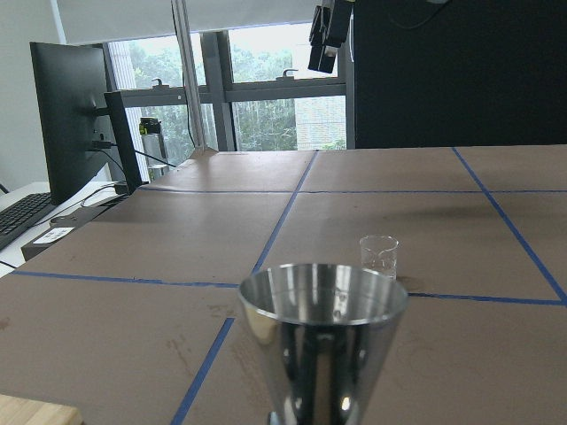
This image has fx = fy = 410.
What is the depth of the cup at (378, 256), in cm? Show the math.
Actual span: about 4.6 cm
Endpoints: (360, 255), (396, 258)
Apparent span = sqrt((396 - 360)^2 + (258 - 255)^2) = 36 px
Distance = focal length * actual span / apparent span = 410 * 4.6 / 36 = 52.4 cm
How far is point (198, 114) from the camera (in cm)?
128.1
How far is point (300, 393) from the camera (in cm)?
19.9
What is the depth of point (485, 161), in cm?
105.6
